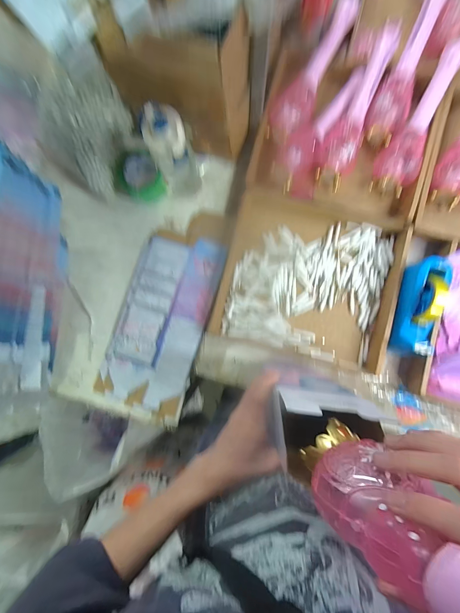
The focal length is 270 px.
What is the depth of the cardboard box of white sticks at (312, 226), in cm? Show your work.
Edge pixels: (225, 262), (395, 305)
Physical span ~ 40.2 cm
Span in pixels = sqrt((395 - 225)**2 + (305 - 262)**2) = 175 px
Depth = focal length * physical span / span in pixels = 270 * 40.2 / 175 = 62.0 cm
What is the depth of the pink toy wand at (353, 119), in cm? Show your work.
Edge pixels: (391, 22), (325, 184)
Physical span ~ 39.5 cm
Span in pixels = sqrt((391 - 325)**2 + (184 - 22)**2) = 175 px
Depth = focal length * physical span / span in pixels = 270 * 39.5 / 175 = 60.9 cm
